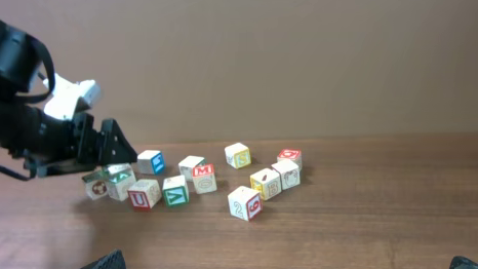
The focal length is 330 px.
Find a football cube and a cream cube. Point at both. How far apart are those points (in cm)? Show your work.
Football cube: pixel (265, 180), depth ~ 44.9 cm
Cream cube: pixel (244, 201), depth ~ 41.1 cm
Difference in the image plane ~ 3.3 cm
Depth difference = 44.9 - 41.1 = 3.8 cm
Distance = sqrt(difference in the image plane**2 + depth difference**2) = sqrt(3.3**2 + 3.8**2) = 5.0 cm
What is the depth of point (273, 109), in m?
0.62
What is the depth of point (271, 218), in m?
0.42
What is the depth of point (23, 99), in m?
0.38
